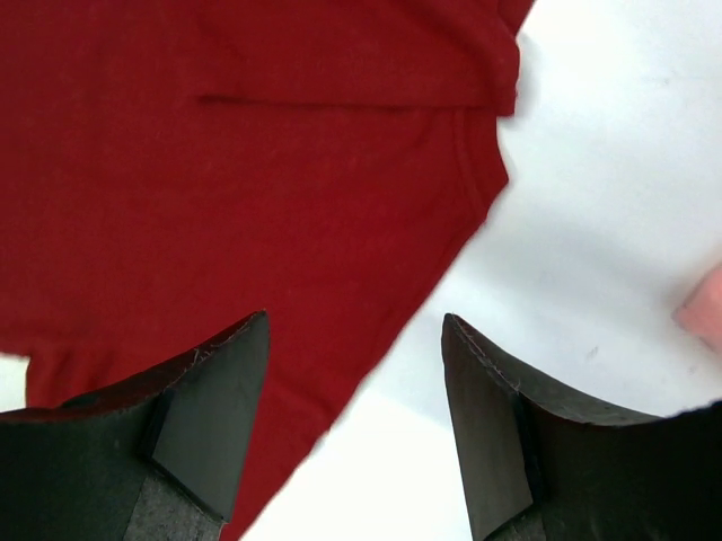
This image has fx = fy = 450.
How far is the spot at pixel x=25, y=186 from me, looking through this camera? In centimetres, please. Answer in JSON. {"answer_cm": 26.4}
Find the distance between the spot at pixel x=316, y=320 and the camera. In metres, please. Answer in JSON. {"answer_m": 0.276}
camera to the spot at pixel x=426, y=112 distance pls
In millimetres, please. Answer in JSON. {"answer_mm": 245}
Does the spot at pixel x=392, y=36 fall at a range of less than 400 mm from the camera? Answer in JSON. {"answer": true}
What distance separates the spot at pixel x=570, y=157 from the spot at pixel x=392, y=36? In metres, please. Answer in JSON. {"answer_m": 0.118}
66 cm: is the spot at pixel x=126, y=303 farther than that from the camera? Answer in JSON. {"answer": false}
